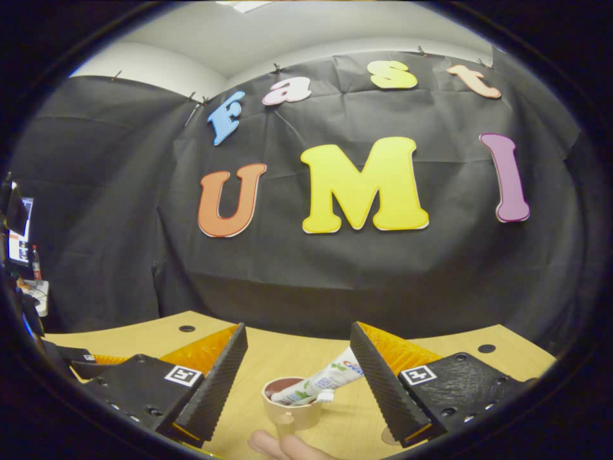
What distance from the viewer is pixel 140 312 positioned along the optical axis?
0.695 metres

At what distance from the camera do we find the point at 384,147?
56.3cm

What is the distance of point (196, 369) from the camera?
2.67 inches

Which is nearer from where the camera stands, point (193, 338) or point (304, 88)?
point (193, 338)

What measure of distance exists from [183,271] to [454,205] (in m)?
1.020

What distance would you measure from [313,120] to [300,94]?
0.232 meters

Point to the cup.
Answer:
[292, 404]

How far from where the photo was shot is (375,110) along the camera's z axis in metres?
0.594

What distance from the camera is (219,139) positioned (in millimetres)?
883

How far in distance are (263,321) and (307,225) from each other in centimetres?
38.3

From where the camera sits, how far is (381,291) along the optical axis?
1.650 ft

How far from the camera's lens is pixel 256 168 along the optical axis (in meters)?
0.742

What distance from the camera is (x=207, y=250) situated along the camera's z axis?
73.0cm

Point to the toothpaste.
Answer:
(322, 382)

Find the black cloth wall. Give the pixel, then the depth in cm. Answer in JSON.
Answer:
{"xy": [338, 281], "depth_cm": 54.5}

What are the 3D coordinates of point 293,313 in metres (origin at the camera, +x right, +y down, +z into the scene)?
(-0.038, 0.282, 0.567)

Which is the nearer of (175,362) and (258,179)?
(175,362)

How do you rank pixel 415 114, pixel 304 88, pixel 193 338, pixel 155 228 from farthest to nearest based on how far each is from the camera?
pixel 155 228 > pixel 304 88 > pixel 415 114 > pixel 193 338

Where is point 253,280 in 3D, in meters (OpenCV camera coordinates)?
(-0.169, 0.181, 0.621)

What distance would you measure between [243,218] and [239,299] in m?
0.321
